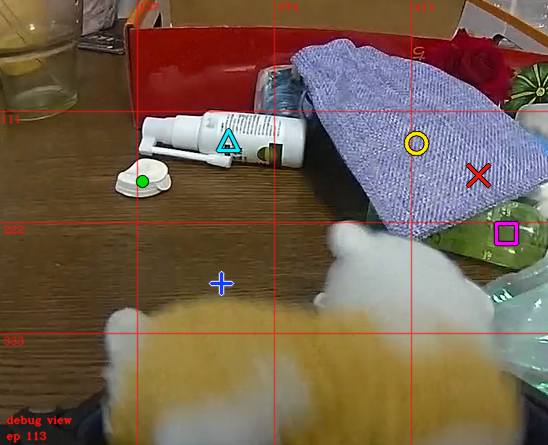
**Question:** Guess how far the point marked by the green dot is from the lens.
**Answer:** 263 mm.

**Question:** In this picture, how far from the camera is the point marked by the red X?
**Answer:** 217 mm.

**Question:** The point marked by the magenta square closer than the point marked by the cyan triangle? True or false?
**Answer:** True.

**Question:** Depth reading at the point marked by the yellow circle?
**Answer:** 230 mm.

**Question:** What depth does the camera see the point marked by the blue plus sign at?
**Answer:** 218 mm.

